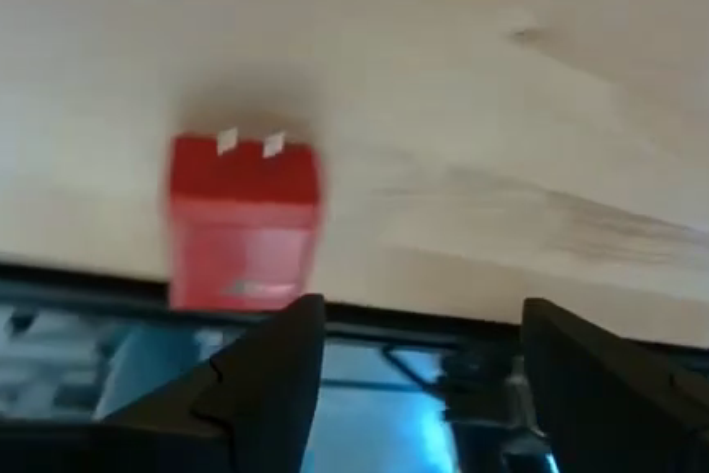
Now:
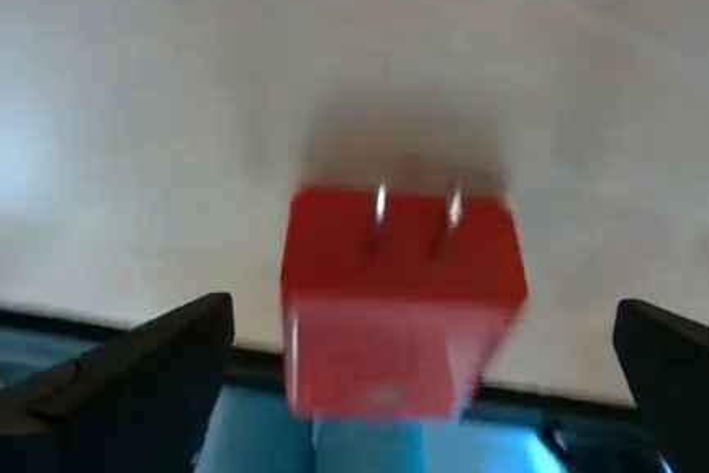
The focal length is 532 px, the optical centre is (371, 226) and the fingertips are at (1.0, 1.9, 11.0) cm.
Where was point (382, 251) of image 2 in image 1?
[233, 173]
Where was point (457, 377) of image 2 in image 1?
[292, 270]
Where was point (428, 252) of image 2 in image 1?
[262, 175]
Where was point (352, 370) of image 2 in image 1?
[217, 263]
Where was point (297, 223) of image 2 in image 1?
[172, 156]
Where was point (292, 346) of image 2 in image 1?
[176, 247]
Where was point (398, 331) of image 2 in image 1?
[246, 231]
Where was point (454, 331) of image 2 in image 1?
[282, 230]
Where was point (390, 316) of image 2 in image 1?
[240, 219]
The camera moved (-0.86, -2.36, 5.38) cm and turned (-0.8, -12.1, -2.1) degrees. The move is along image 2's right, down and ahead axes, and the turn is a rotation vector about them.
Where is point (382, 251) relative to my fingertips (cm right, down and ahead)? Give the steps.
In image 1: (233, 173)
Lens distortion: small
With the camera's turn undone = (233, 173) rotated by (0.8, 12.1, 2.1) degrees = (350, 164)
Parallax in y = 164 - 251 = -87 px
Pixels from centre = 164 - 226 = -62 px
Depth = (focal length * move down - pixels from centre * move ahead) / parallax = (532 * (-2.36) - (-62) * 5.38) / (-87) = (-1255.52 - (-333.56)) / (-87) = -921.96 / (-87) = 10.6 cm
Right of the camera = (x - centre x) * depth / focal length = (382 - 371) * 10.6 / 532 = 0.2 cm
Down from the camera = (y - centre y) * depth / focal length = (251 - 226) * 10.6 / 532 = 0.5 cm
Offset = (right, down, depth) - fingertips = (0.2, 0.5, 10.6) - (1.0, 1.9, 11.0) = (-0.8, -1.4, -0.4) cm
Would closing now pinch that exact spot? maybe
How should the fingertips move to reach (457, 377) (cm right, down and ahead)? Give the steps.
In image 1: (292, 270)
Lens distortion: small
With the camera's turn undone = (292, 270) rotated by (0.8, 12.1, 2.1) degrees = (404, 261)
Parallax in y = 261 - 377 = -116 px
Pixels from centre = 261 - 226 = 35 px
Depth = (focal length * move down - pixels from centre * move ahead) / parallax = (532 * (-2.36) - 35 * 5.38) / (-116) = (-1255.52 - 188.3) / (-116) = -1443.82 / (-116) = 12.4 cm
Right of the camera = (x - centre x) * depth / focal length = (457 - 371) * 12.4 / 532 = 2.0 cm
Down from the camera = (y - centre y) * depth / focal length = (377 - 226) * 12.4 / 532 = 3.5 cm
Offset = (right, down, depth) - fingertips = (2.0, 3.5, 12.4) - (1.0, 1.9, 11.0) = (1.0, 1.6, 1.4) cm
Would closing now pinch that exact spot? no
